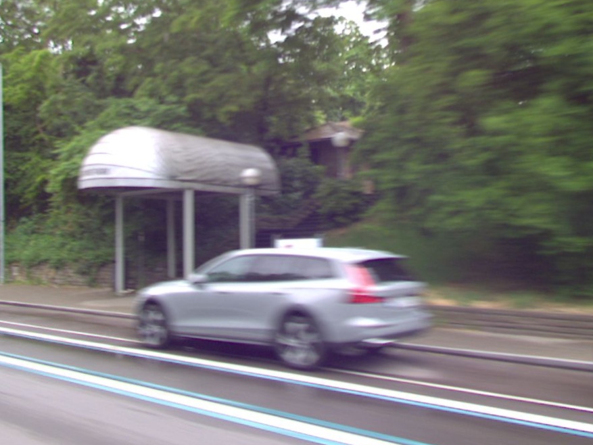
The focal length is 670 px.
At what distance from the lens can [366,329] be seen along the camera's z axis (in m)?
7.89

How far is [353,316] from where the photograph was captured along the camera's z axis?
7.94m

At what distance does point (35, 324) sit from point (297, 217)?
13175mm

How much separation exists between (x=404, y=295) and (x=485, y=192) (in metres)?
3.34

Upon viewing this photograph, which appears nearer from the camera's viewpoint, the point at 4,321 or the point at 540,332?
the point at 540,332

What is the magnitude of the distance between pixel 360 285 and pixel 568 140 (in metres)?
4.66

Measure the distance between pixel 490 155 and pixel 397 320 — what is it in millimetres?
4016

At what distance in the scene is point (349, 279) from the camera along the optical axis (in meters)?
8.13

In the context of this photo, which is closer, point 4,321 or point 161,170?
point 4,321

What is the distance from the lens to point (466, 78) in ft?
36.4

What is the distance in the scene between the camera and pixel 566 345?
9780 mm

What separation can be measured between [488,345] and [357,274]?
2.92 meters

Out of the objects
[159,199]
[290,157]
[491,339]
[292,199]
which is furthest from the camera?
[290,157]

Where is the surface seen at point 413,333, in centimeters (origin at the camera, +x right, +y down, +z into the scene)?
(145, 135, 841)

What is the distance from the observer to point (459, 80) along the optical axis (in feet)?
38.7

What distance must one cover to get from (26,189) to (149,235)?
12.6 metres

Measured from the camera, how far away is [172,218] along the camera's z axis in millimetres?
20565

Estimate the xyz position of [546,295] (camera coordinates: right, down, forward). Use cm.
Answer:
(453, 128, 1231)

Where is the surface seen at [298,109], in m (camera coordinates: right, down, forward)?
(0.06, -3.99, 24.57)

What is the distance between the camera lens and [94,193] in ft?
60.7

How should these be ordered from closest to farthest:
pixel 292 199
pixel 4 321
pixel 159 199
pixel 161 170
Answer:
pixel 4 321 < pixel 161 170 < pixel 159 199 < pixel 292 199

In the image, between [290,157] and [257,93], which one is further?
[290,157]

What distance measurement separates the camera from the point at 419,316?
8537mm
